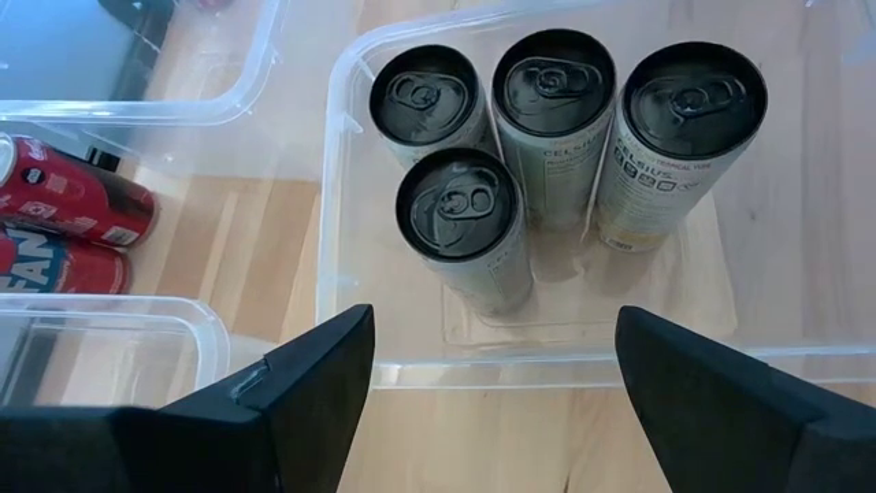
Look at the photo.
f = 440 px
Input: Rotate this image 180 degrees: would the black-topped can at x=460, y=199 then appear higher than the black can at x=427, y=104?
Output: yes
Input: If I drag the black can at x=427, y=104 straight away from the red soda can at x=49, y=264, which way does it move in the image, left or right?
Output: right
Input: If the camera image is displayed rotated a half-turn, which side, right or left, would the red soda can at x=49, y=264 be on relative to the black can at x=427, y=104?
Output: right
